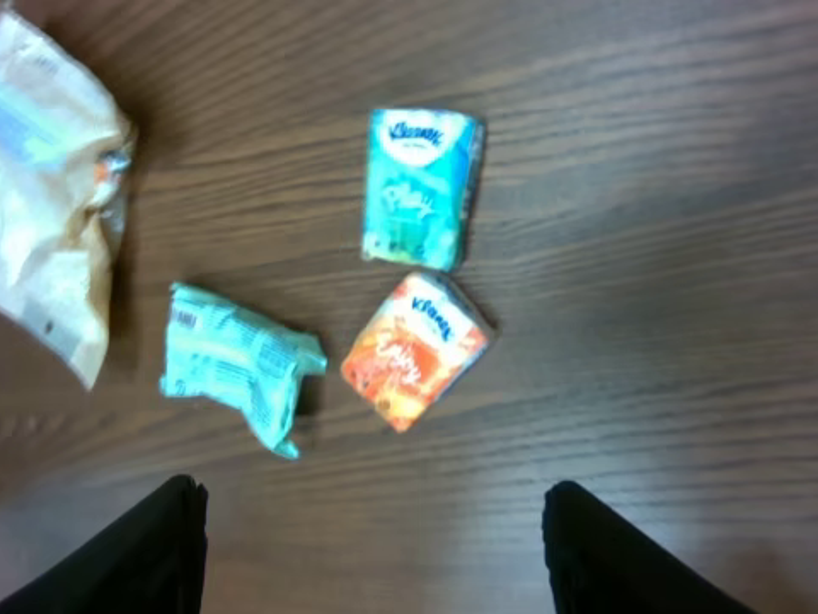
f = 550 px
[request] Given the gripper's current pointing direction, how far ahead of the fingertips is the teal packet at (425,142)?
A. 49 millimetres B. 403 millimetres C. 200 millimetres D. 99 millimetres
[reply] C
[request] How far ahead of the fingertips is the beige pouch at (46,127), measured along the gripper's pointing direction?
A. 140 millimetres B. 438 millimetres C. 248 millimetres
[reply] C
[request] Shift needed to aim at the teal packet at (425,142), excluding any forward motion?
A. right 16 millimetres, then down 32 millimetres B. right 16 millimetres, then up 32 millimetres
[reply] B
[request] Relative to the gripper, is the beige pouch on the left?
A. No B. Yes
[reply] B
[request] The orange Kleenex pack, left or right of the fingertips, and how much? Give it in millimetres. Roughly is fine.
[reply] right 16 millimetres
